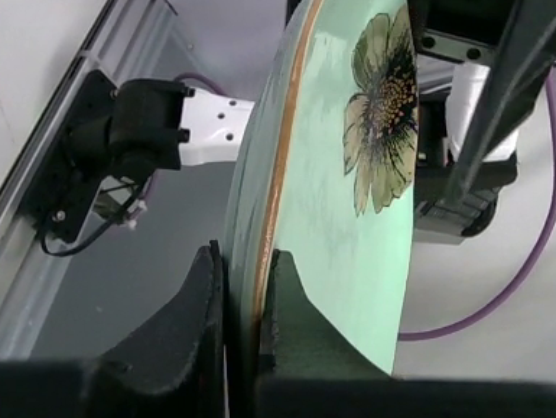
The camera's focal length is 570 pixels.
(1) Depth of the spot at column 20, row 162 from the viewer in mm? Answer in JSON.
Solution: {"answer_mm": 555}
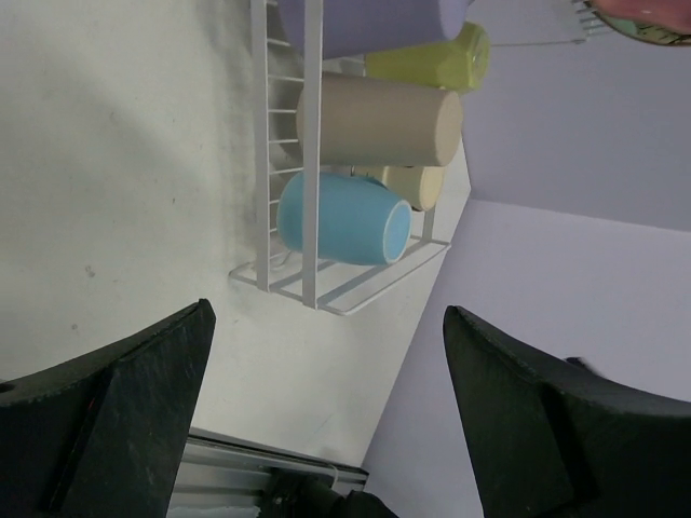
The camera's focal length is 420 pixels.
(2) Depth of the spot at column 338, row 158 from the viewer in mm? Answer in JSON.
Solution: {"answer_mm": 381}
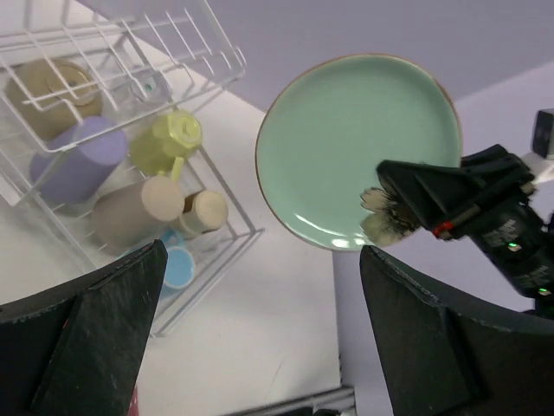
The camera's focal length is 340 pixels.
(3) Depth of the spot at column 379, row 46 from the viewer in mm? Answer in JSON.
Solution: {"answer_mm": 712}
